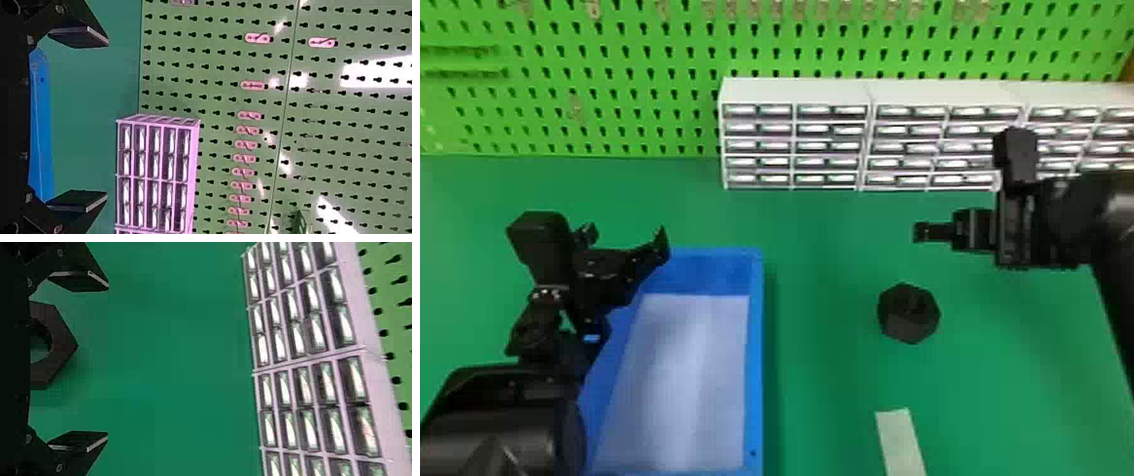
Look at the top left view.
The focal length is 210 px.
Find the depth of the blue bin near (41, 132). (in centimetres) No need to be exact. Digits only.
23
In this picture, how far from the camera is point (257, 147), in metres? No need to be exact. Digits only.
0.72
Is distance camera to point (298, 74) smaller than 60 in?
yes
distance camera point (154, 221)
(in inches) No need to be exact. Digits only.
24
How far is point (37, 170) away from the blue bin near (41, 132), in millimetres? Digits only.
46
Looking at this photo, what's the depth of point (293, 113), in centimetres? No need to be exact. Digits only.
69
